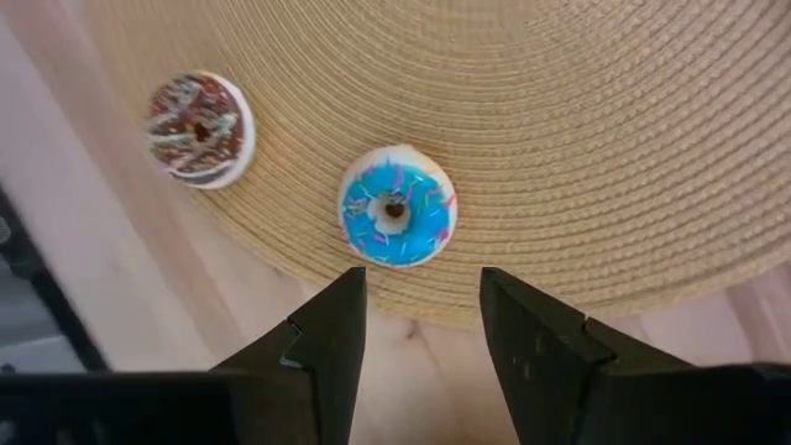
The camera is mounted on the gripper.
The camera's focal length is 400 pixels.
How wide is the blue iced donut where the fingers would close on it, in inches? 1.9in
